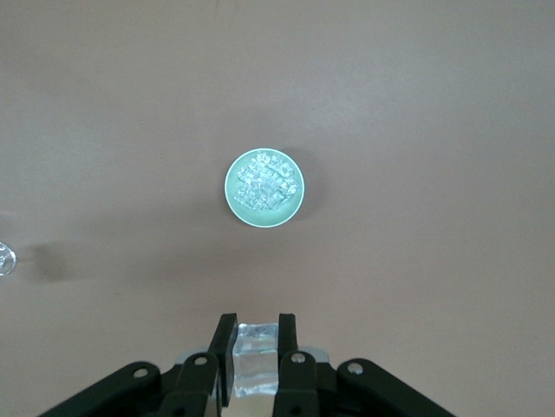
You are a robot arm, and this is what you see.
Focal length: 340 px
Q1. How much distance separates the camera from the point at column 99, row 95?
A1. About 60.5 centimetres

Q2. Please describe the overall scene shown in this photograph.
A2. The photograph looks down on a plain, greyish-beige surface with a small round bowl holding many clear, shiny pieces. At the bottom edge, a black gripper holds a clear, block-like object between its fingers. Part of another transparent object is visible at the left edge.

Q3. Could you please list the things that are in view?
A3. In view are a bowl of clear pieces, a gripper holding a clear block-like object, and part of a transparent object at the left edge.

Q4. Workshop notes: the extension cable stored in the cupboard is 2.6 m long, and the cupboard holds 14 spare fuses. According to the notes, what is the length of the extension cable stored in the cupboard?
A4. The notes state that the extension cable is 2.6 m long.

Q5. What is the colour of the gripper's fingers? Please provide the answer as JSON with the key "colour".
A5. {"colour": "black"}

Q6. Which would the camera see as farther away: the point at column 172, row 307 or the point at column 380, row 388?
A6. The point at column 172, row 307

